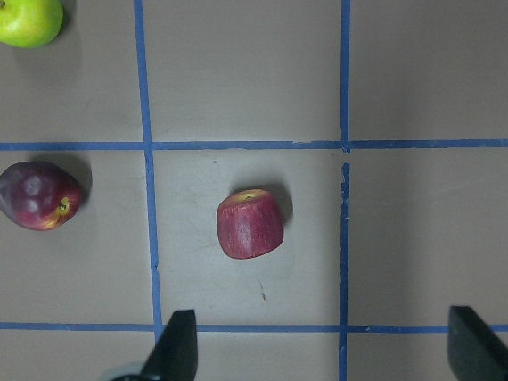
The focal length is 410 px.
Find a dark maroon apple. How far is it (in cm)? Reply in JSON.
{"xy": [36, 194], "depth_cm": 45.1}
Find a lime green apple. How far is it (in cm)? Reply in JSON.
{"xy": [28, 6], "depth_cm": 42.3}
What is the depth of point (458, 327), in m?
0.136
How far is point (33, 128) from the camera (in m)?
0.503
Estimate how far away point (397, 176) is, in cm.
50.0
